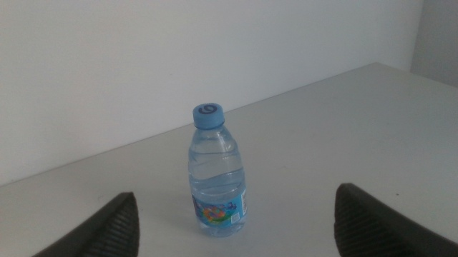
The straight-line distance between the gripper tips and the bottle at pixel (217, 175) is 23.4 cm.
